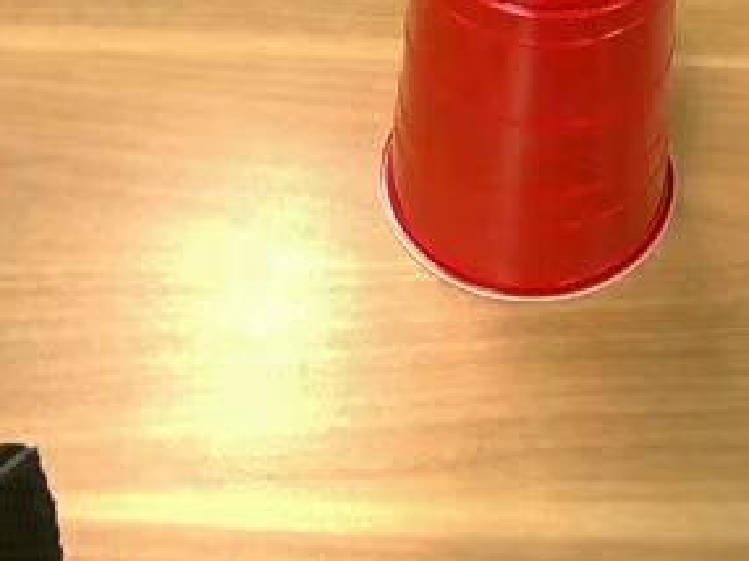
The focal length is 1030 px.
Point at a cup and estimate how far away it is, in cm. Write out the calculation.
Position in the image: (527, 182)
Endpoints: (404, 64), (669, 64)
Apparent size = 669 − 404 = 265 px
Real size ≈ 6.9 cm
Distance = focal length × real size ÷ apparent size = 1030 × 6.9 ÷ 265 = 26.8 cm
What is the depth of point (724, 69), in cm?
37.0
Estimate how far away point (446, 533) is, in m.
0.270
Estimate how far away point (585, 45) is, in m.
0.243
